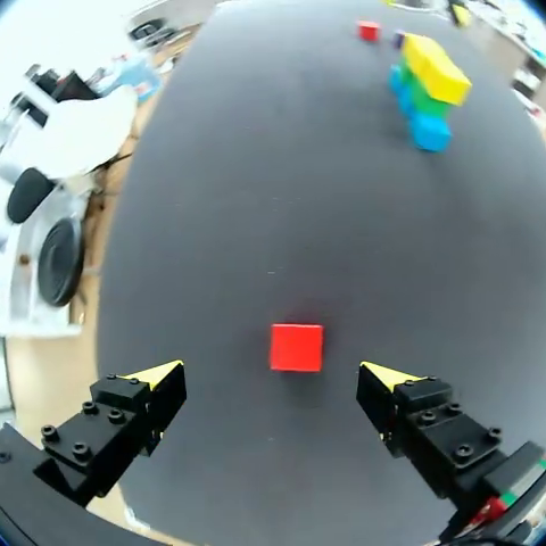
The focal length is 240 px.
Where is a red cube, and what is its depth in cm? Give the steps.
Location: (296, 347)
Opposite edges: (270, 346), (322, 349)
Span in the image = sqrt((322 - 270)**2 + (349 - 346)**2) = 52 px
Actual span ~ 3.4 cm
Distance = focal length * actual span / span in the image = 240 * 3.4 / 52 = 15.7 cm
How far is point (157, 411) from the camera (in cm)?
7.5
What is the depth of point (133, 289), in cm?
21.0
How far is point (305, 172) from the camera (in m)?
0.199
